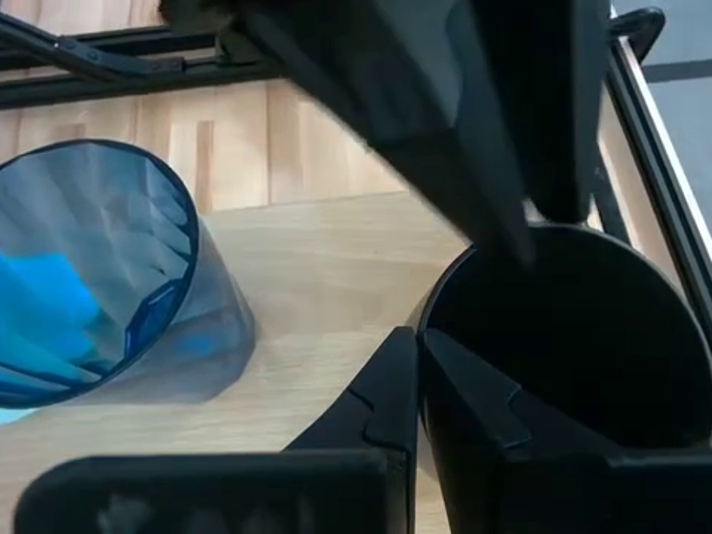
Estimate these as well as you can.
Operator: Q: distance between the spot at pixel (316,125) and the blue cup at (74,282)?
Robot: 0.325 m
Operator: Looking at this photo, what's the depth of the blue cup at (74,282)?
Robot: 0.213 m
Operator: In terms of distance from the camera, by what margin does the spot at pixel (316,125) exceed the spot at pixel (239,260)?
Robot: 0.216 m
